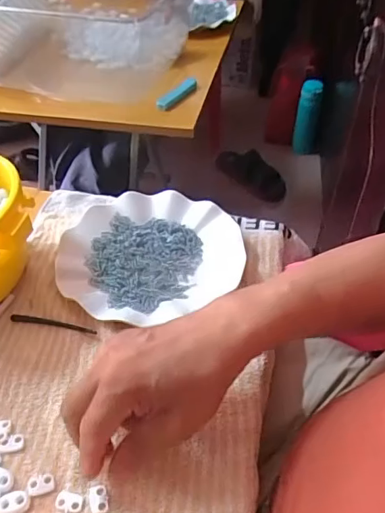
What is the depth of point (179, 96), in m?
0.763
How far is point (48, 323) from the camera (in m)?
0.435
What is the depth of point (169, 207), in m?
0.479
